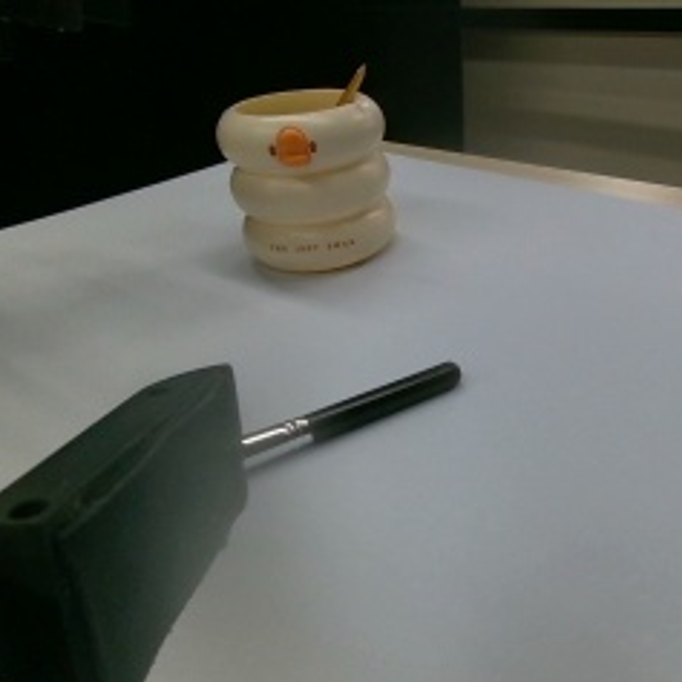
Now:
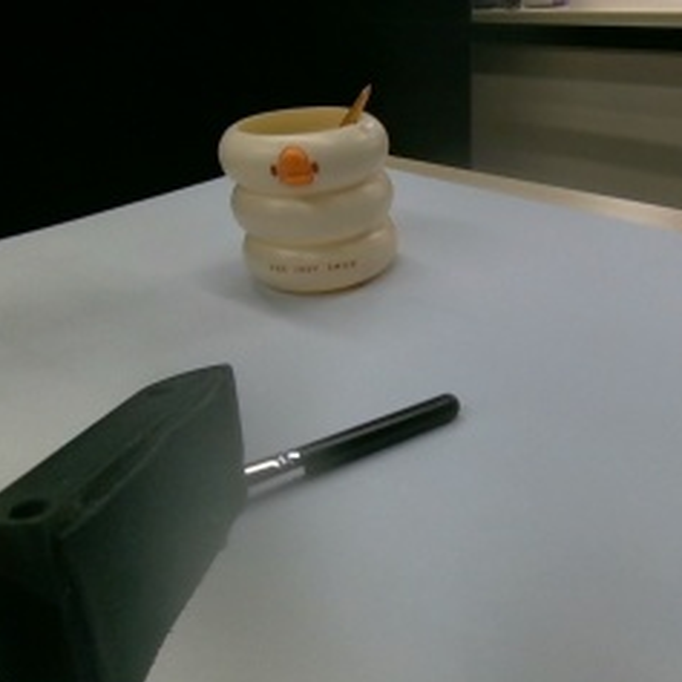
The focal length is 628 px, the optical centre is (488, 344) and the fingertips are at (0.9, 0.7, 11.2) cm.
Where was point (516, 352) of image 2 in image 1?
[515, 323]
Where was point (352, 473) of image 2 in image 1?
[358, 439]
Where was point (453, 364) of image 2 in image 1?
[453, 335]
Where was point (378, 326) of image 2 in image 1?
[378, 302]
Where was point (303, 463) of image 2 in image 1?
[311, 430]
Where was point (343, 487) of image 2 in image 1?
[350, 454]
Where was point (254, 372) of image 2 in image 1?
[256, 351]
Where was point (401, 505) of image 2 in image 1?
[406, 468]
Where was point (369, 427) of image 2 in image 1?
[373, 395]
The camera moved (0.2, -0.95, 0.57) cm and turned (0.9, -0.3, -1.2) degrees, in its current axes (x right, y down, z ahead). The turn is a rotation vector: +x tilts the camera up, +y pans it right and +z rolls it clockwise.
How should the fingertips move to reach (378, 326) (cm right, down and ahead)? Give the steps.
Match in image 1: (378, 302)
Lens distortion: small
Corrected for the turn = (378, 302) rotated by (-0.9, 0.3, 1.2) degrees = (382, 310)
Shift in y = 310 - 326 = -16 px
Pixels from centre = 310 - 344 = -34 px
Depth = (focal length * move down - pixels from centre * move ahead) / shift = (628 * (-0.95) - (-34) * 0.57) / (-16) = (-596.6 - (-19.38)) / (-16) = -577.22 / (-16) = 36.1 cm
Right of the camera = (x - centre x) * depth / focal length = (378 - 488) * 36.1 / 628 = -6.3 cm
Down from the camera = (y - centre y) * depth / focal length = (326 - 344) * 36.1 / 628 = -1.0 cm
From the fingertips = (right, down, depth) - fingertips = (-6.3, -1.0, 36.1) - (0.9, 0.7, 11.2) = (-7.2, -1.7, 24.9) cm
Between the fingers? no
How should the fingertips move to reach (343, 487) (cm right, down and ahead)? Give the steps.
Match in image 1: (350, 454)
Lens distortion: small
Corrected for the turn = (350, 454) rotated by (-0.9, 0.3, 1.2) degrees = (351, 461)
Shift in y = 461 - 487 = -26 px
Pixels from centre = 461 - 344 = 117 px
Depth = (focal length * move down - pixels from centre * move ahead) / shift = (628 * (-0.95) - 117 * 0.57) / (-26) = (-596.6 - 66.69) / (-26) = -663.29 / (-26) = 25.5 cm
Right of the camera = (x - centre x) * depth / focal length = (343 - 488) * 25.5 / 628 = -5.9 cm
Down from the camera = (y - centre y) * depth / focal length = (487 - 344) * 25.5 / 628 = 5.8 cm
From the fingertips = (right, down, depth) - fingertips = (-5.9, 5.8, 25.5) - (0.9, 0.7, 11.2) = (-6.8, 5.1, 14.3) cm
Between the fingers? no
